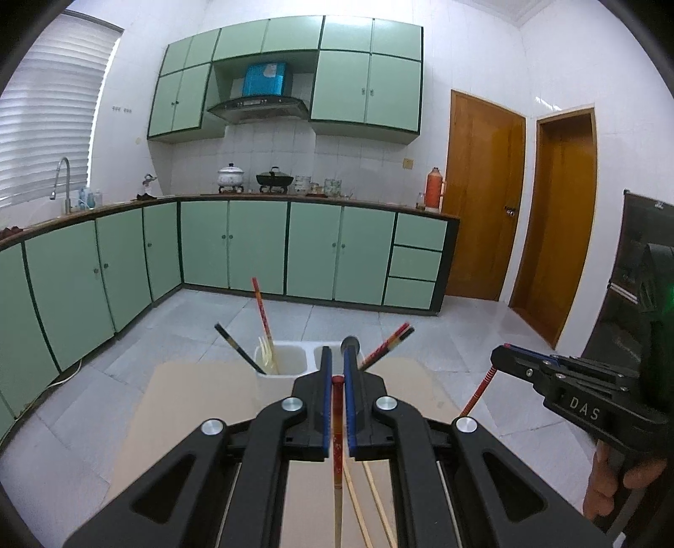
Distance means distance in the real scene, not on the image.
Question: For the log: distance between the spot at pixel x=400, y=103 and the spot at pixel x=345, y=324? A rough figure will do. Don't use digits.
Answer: five feet

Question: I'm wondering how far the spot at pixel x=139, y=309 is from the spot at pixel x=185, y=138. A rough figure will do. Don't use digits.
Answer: five feet

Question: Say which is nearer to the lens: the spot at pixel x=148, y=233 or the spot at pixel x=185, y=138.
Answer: the spot at pixel x=148, y=233

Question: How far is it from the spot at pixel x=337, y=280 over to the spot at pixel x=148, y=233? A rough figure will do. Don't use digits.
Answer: five feet

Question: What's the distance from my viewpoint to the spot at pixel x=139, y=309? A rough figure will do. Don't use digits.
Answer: five feet

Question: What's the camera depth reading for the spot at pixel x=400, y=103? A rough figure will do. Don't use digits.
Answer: five feet

